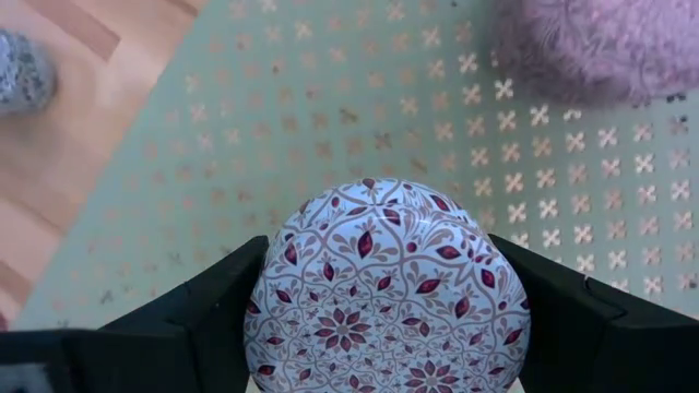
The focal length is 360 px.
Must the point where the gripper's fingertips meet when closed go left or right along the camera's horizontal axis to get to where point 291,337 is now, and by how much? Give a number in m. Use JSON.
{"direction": "left", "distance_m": 0.022}

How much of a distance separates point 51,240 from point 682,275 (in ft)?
1.359

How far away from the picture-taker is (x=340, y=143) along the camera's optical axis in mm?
132

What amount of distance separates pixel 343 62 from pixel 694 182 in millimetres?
129

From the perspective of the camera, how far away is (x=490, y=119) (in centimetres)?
12.5

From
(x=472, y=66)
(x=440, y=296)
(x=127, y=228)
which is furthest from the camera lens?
(x=127, y=228)

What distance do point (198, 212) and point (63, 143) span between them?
23.6cm

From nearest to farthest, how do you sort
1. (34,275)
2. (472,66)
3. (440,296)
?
(440,296), (472,66), (34,275)

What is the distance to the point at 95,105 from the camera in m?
0.284

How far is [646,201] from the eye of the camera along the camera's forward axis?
0.122m

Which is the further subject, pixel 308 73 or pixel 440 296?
pixel 308 73

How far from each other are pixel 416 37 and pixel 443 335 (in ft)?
0.326

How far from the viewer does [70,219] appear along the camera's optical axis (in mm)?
298

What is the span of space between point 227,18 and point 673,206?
173 mm

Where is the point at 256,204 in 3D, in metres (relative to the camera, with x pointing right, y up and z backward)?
(-0.036, -0.004, -0.138)

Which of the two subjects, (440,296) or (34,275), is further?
(34,275)

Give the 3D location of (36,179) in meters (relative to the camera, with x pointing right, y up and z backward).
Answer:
(-0.264, 0.013, -0.297)

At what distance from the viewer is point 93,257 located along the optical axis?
5.89 inches

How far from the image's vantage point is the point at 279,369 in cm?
7.4

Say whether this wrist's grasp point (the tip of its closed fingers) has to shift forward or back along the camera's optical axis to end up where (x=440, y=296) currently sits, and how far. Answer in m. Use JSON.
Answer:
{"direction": "back", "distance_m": 0.040}

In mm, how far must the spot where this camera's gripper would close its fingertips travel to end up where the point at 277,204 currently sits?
49

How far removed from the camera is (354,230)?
6.7 cm

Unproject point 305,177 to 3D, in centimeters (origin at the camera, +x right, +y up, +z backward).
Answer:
(-1.6, 0.7, -13.5)

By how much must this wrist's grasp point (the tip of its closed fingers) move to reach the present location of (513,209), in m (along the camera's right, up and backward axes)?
(0.050, 0.013, -0.019)

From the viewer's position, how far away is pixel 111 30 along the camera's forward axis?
0.904 ft

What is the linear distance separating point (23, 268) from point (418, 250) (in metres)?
0.388

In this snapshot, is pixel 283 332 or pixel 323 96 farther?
pixel 323 96
